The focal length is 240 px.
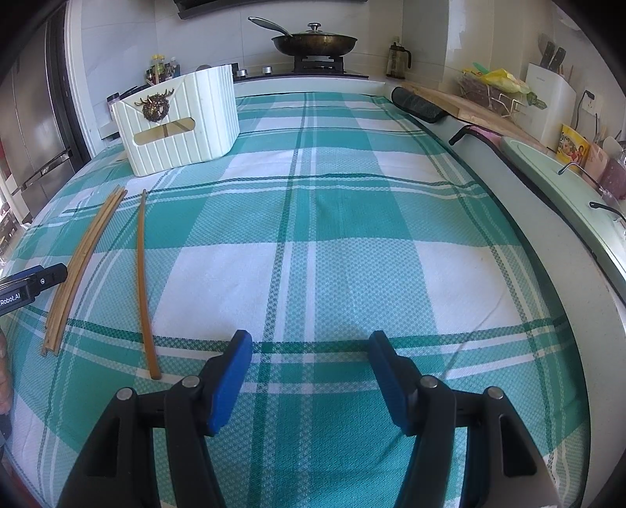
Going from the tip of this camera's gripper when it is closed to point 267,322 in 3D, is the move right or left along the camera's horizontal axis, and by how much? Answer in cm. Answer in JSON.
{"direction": "left", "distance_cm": 2.4}

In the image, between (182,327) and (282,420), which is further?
(182,327)

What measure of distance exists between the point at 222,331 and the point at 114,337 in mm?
84

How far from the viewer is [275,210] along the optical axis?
19.7 centimetres

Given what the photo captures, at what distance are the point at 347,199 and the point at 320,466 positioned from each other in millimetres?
196

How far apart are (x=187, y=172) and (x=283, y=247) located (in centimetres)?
19.2

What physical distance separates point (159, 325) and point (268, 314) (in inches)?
2.87

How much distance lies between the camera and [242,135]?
32.8 centimetres

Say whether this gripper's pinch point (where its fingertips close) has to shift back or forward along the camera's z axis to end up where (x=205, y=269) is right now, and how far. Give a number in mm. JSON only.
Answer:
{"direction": "forward", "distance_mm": 27}

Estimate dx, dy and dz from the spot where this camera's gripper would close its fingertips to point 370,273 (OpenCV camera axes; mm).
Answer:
(38, -35, 22)

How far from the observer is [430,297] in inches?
5.45

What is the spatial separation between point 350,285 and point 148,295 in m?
0.140

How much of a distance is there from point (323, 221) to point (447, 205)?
0.126m

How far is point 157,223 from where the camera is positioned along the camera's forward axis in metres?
0.193

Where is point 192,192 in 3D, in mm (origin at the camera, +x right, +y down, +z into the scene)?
(-122, -82, 223)

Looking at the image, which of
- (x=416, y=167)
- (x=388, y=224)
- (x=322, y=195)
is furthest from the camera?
(x=416, y=167)

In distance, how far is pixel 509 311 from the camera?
0.409 feet

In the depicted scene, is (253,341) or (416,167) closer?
(253,341)

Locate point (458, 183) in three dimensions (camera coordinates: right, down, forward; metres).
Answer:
(0.172, -0.100, 0.225)

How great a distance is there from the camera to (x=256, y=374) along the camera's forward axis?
0.112 metres

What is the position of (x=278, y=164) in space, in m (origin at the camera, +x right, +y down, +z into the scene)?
(-0.035, -0.120, 0.252)

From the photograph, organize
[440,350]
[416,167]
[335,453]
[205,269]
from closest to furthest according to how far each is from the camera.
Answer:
[335,453]
[440,350]
[205,269]
[416,167]

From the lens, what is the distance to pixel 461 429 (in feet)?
0.279

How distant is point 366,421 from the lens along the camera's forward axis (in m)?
0.095

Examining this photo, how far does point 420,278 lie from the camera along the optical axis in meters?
0.148

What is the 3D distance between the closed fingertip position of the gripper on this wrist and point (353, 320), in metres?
0.026
